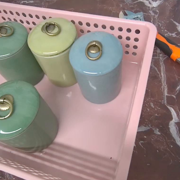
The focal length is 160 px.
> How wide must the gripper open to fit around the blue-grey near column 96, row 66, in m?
0.071
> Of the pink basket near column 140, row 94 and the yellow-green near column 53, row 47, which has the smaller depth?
pink basket
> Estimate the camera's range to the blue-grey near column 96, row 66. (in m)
0.220
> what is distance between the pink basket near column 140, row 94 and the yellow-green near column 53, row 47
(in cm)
14.4
